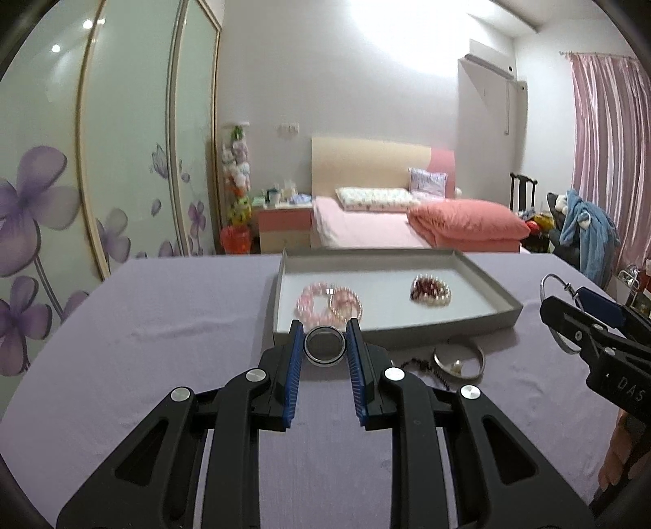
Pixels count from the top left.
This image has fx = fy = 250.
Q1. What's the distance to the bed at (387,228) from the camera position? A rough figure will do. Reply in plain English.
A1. Approximately 5 ft.

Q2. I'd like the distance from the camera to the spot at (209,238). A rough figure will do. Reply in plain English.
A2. About 6 ft from the camera.

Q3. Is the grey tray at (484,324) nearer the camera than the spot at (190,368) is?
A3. nope

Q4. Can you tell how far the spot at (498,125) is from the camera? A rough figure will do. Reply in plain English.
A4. Around 7 ft.

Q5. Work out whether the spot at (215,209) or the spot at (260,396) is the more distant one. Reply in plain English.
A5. The spot at (215,209) is further away.

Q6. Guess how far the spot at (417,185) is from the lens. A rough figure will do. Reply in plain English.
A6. Depth: 7 ft.

